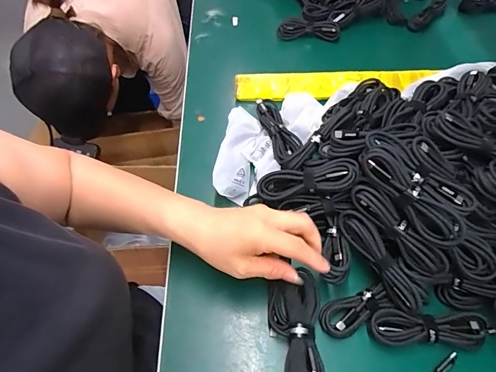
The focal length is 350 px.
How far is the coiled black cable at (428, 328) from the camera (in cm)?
34.7
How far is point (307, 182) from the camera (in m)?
0.38
